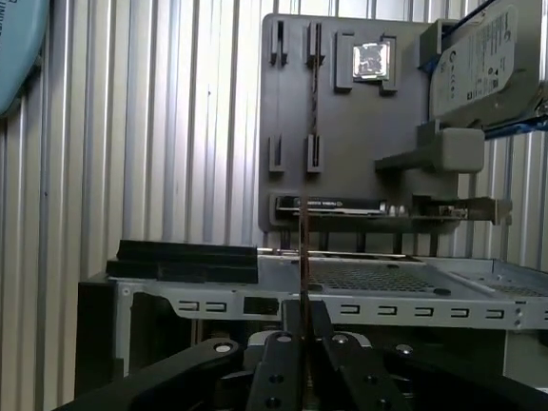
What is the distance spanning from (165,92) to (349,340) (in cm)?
32.2

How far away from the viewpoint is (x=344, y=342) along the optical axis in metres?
0.114

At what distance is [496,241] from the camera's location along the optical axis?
15.70 inches

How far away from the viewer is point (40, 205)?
364 mm

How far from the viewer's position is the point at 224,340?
11.6cm

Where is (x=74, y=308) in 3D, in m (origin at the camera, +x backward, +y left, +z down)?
(-0.367, 0.196, 0.102)

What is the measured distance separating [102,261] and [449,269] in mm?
349

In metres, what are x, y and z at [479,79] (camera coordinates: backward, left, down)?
(-0.299, -0.165, -0.101)

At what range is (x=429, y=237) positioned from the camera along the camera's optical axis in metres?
0.393

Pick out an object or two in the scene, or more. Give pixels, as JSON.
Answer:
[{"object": "ram", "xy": [304, 248]}]

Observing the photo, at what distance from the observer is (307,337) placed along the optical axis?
0.445 ft

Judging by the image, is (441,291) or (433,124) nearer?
(441,291)

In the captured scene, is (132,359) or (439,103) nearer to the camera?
(132,359)

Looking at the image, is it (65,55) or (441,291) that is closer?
(441,291)

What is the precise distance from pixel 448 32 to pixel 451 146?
0.165 meters

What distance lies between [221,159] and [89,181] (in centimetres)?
12.9

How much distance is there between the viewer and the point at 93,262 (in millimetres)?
367

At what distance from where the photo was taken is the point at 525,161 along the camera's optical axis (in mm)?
400
